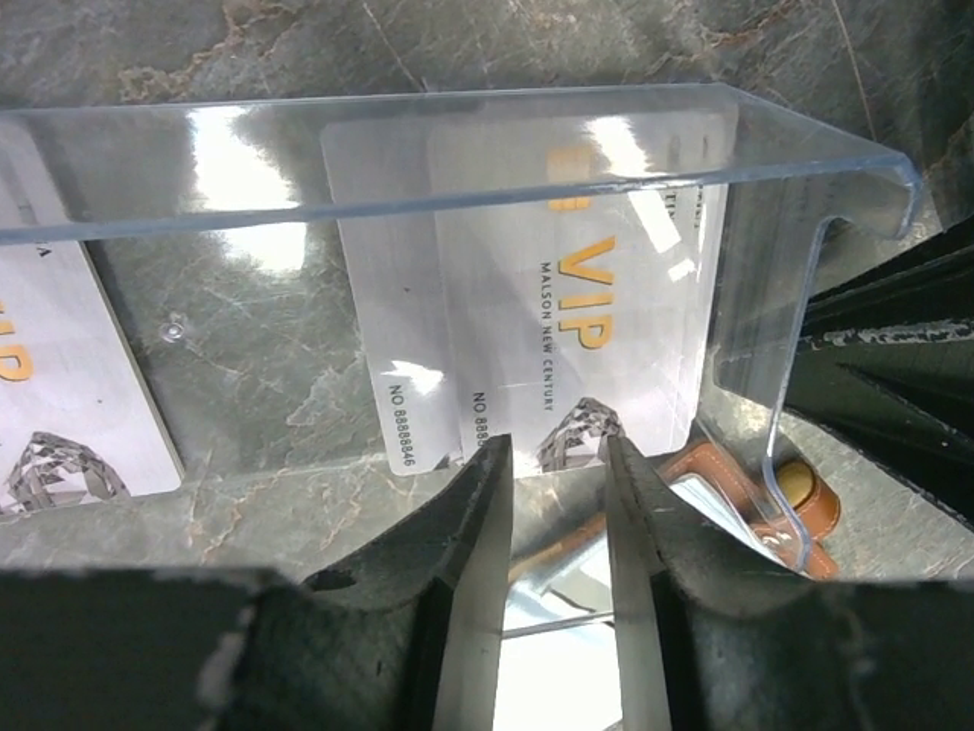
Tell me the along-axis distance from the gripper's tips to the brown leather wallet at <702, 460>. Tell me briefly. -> Around 24 millimetres forward.
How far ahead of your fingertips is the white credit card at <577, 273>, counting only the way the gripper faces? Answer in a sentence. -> It's 25 millimetres.
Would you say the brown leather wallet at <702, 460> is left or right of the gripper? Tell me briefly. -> Right, that's it.
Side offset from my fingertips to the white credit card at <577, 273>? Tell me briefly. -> Looks like 4 millimetres to the right.
